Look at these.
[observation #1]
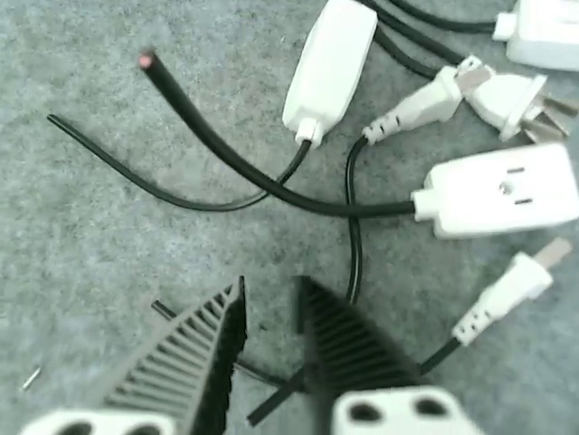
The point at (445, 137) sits 0.177 metres from the camera.
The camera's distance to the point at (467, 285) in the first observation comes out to 0.165 metres.
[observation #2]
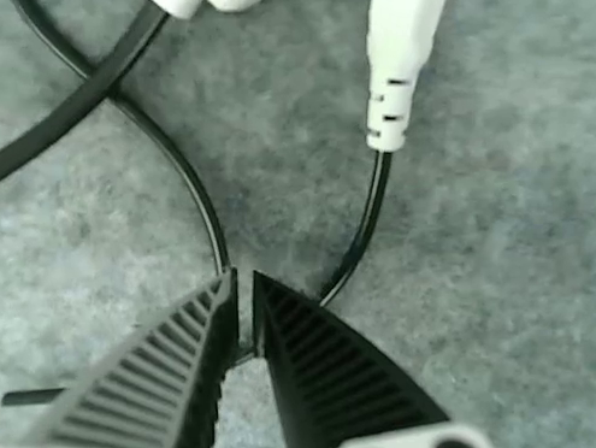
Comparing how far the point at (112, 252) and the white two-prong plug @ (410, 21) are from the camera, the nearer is the white two-prong plug @ (410, 21).
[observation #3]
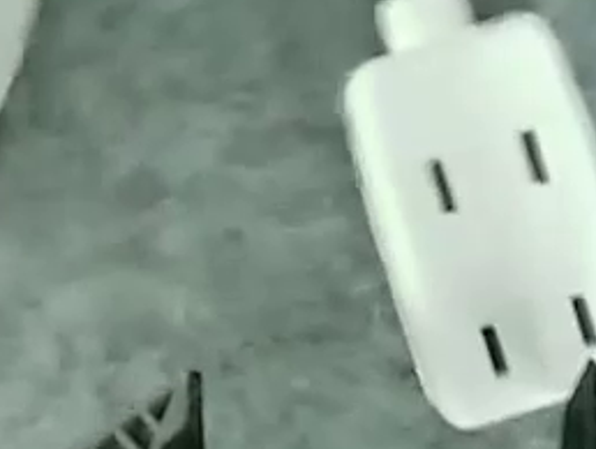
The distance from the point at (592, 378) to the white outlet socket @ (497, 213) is 0.023 metres.
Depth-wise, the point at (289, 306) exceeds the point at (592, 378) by 0.036 metres.
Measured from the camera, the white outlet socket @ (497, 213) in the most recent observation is 0.129 metres away.
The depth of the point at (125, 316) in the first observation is 0.158 metres.
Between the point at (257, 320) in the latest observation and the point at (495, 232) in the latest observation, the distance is 0.043 metres.
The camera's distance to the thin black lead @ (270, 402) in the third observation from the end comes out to 0.144 metres.
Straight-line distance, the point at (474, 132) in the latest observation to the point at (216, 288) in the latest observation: 0.048 metres.
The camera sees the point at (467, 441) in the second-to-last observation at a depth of 0.076 metres.
